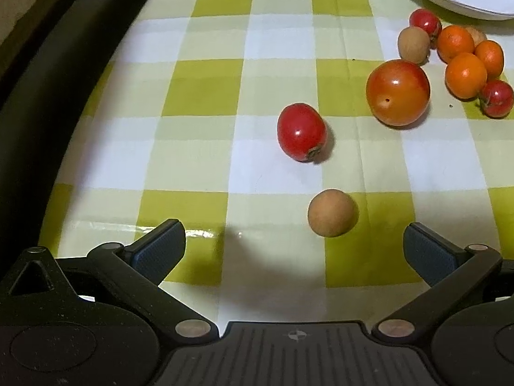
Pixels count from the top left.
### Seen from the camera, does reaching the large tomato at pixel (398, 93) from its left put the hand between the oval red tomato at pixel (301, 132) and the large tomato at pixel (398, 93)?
yes

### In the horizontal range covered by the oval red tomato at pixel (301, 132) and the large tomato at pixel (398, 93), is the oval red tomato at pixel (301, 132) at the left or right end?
left

